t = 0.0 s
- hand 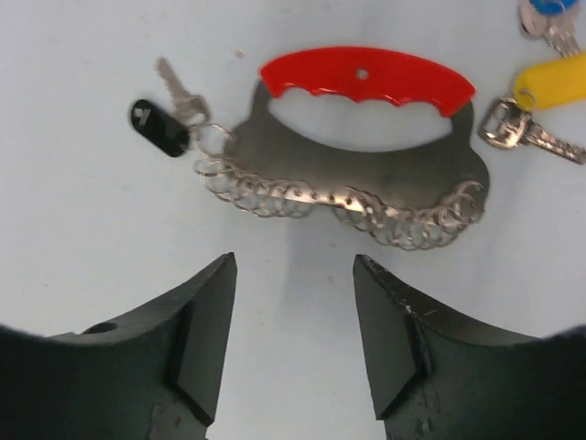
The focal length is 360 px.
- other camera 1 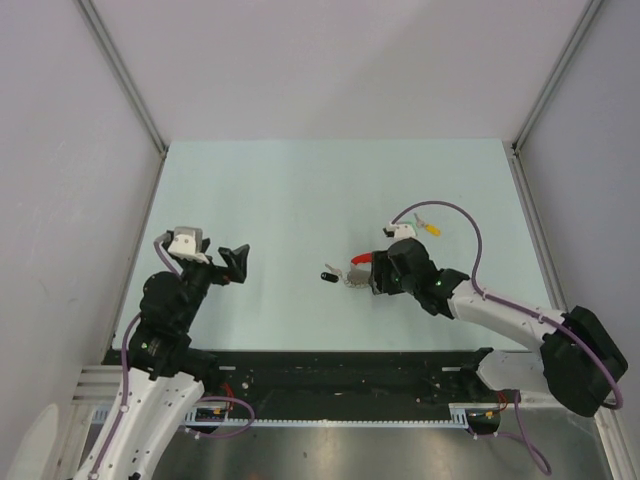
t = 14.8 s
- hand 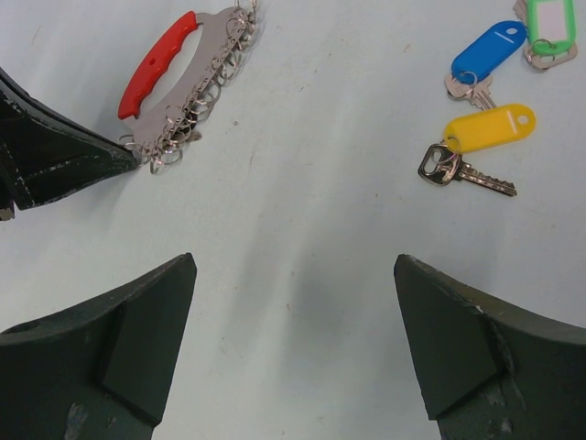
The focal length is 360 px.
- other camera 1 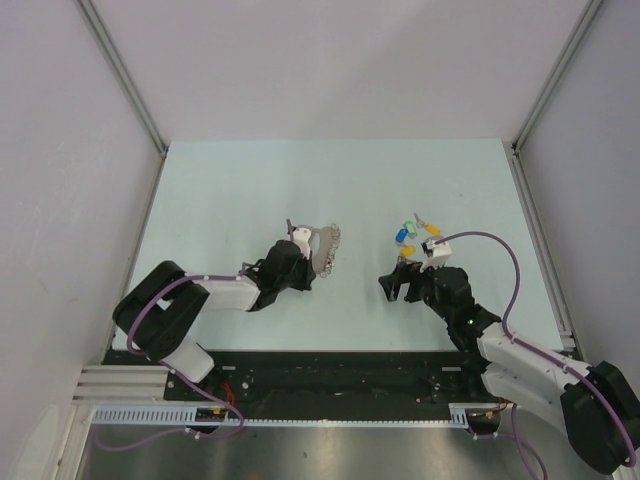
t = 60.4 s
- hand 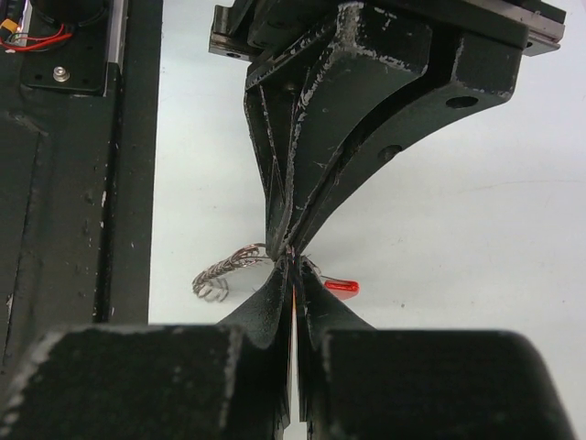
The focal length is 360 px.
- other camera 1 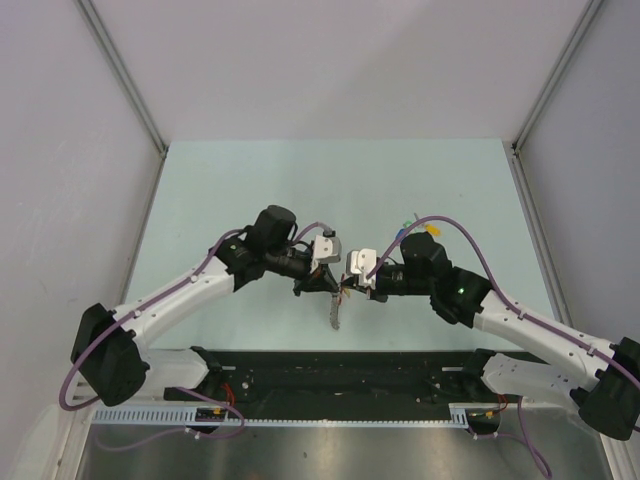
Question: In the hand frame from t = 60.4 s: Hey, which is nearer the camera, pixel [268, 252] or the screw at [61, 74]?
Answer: pixel [268, 252]

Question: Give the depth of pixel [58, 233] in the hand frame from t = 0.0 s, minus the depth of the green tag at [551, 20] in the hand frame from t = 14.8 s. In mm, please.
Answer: 46 millimetres

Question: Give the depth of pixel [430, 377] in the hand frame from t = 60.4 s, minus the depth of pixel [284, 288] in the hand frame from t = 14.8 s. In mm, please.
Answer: -198 millimetres

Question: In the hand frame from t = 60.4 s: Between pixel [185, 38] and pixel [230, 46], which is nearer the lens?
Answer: pixel [230, 46]

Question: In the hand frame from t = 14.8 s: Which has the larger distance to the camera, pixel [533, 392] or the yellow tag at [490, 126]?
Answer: the yellow tag at [490, 126]

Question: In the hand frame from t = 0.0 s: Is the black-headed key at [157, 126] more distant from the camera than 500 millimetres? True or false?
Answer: false

